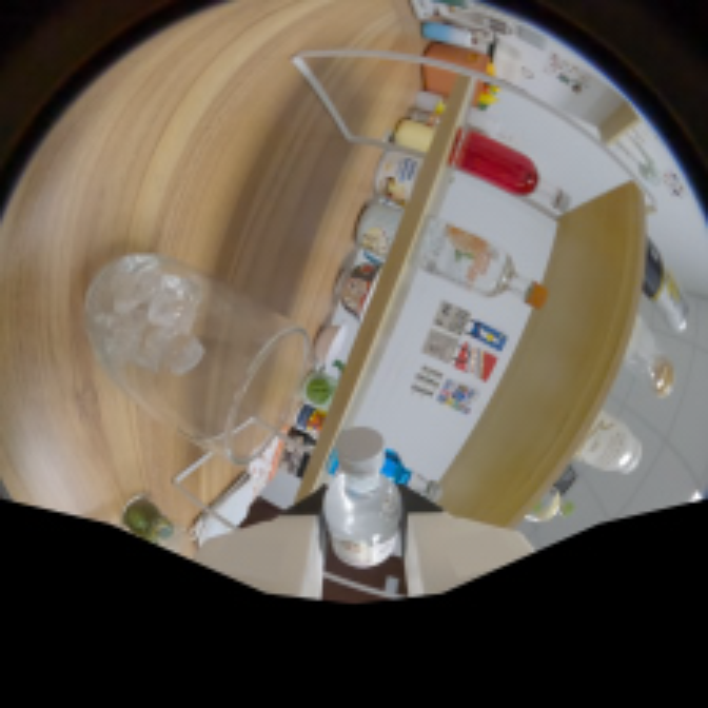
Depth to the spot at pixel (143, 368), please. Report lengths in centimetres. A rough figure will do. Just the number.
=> 8
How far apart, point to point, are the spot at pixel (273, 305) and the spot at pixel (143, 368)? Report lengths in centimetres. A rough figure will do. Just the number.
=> 29
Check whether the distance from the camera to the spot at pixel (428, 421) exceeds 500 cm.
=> Nope.
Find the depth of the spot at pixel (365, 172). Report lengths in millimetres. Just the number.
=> 429
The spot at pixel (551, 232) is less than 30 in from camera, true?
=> Nope.
